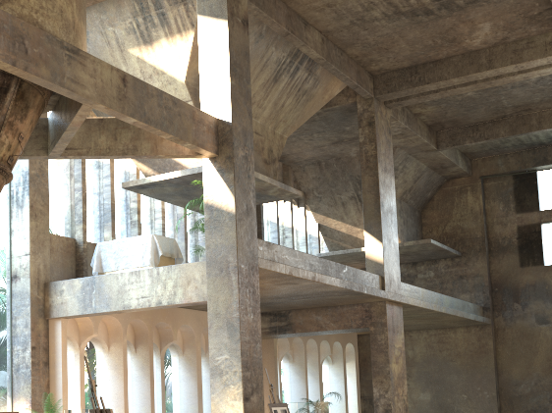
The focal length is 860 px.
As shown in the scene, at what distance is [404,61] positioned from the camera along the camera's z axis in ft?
69.0

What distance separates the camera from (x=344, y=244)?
94.1 feet

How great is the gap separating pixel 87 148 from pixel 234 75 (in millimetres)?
2784

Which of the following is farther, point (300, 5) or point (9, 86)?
point (300, 5)

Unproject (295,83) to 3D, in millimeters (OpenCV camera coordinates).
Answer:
(402, -2731, 20030)

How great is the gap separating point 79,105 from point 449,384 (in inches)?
788

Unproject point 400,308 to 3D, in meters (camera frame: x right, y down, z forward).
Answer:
(3.02, 2.51, 21.34)

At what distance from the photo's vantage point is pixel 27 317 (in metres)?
16.0

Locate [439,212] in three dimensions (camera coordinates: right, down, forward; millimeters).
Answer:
(5463, 248, 29943)

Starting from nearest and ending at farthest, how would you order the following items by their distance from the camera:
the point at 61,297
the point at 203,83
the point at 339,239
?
1. the point at 203,83
2. the point at 61,297
3. the point at 339,239

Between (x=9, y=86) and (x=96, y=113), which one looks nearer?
(x=9, y=86)

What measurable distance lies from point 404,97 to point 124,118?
10983 mm

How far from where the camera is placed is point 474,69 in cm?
2063

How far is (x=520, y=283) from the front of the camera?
28.6 m

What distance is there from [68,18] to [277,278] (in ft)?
21.1

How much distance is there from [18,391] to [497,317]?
57.9 ft

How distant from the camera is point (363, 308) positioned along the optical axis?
20737 mm

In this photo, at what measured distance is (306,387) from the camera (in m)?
25.5

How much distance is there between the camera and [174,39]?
16.8m

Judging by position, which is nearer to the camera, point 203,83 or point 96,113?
point 203,83

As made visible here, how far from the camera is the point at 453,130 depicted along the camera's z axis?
26.3 meters

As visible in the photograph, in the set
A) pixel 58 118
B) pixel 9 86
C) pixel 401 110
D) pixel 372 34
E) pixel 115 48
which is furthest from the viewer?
pixel 401 110

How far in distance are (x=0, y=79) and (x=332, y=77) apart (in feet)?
36.0
